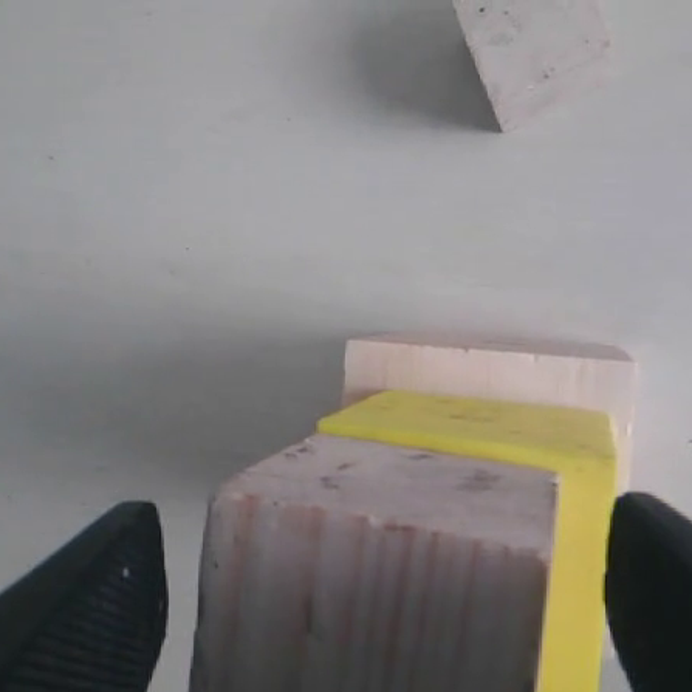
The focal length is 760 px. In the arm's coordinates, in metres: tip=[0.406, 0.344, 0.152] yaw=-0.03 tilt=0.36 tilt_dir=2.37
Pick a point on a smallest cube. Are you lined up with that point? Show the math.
Smallest cube: pixel (533, 59)
Where the gripper would land: (386, 555)
Gap right in the image ≈ 0.010 m
Gap up in the image ≈ 0.108 m
Image right, in the arm's axes = (cos(yaw), sin(yaw)) = (cos(-0.03), sin(-0.03)) = (1.000, -0.030)
Image up, in the arm's axes = (-sin(yaw), cos(yaw)) = (0.030, 1.000)
Move = gap right × image right + gap up × image up = 0.010 × (1.000, -0.030) + 0.108 × (0.030, 1.000) = (0.013, 0.108) m
New position = tip + move = (0.406, 0.344) + (0.013, 0.108) = (0.419, 0.452) m
Distance to move = √(0.013² + 0.108²) = 0.109 m
Lined up (within 0.02 m)? 0.109 ≥ 0.02, so no
